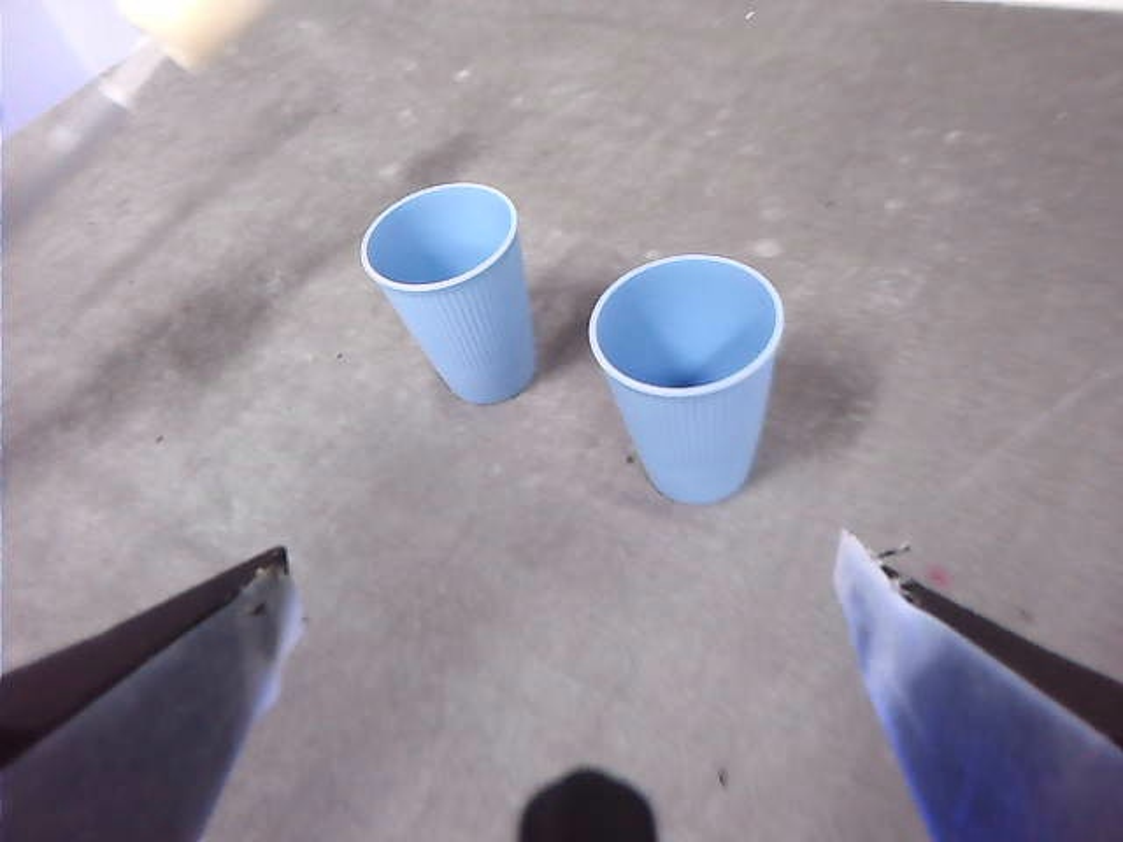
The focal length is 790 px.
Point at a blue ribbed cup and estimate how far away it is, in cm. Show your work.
Location: (443, 253)
Edge pixels: (409, 195), (534, 371)
Size in the image = sqrt((534 - 409)^2 + (371 - 195)^2) = 216 px
Actual size ≈ 12.0 cm
Depth = focal length * actual size / size in the image = 790 * 12.0 / 216 = 43.9 cm
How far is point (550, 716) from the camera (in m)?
0.352
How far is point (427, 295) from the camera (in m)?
0.385
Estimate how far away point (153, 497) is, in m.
0.474
